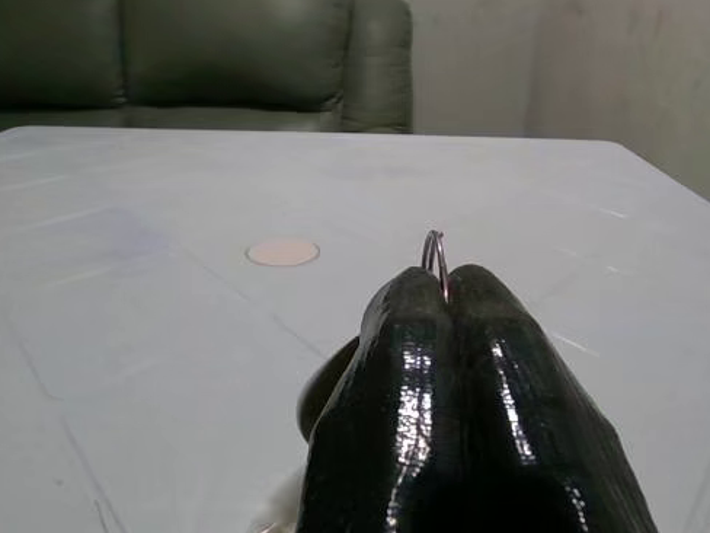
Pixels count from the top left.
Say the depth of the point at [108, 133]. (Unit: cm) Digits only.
83.8
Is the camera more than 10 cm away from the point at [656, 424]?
yes
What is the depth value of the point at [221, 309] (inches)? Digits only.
13.0
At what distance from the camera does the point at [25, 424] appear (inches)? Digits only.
9.5
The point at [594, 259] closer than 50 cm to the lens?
yes
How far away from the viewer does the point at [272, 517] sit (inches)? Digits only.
7.9
